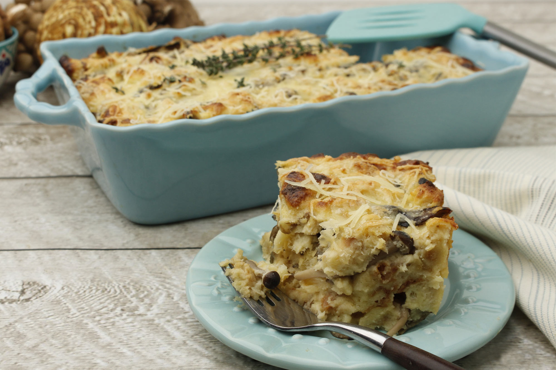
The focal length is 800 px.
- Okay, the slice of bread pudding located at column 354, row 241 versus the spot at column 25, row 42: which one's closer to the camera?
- Should be the slice of bread pudding located at column 354, row 241.
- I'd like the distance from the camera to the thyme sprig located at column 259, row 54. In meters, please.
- Estimated at 0.634 meters.
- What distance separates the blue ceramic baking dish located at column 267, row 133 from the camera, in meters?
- Estimated at 0.514 meters.
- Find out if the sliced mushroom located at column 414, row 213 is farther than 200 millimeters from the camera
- yes
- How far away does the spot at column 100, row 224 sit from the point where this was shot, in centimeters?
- The camera is 52.5 centimeters from the spot at column 100, row 224.
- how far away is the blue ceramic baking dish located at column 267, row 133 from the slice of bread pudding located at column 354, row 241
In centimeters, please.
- It's about 13.4 centimeters.
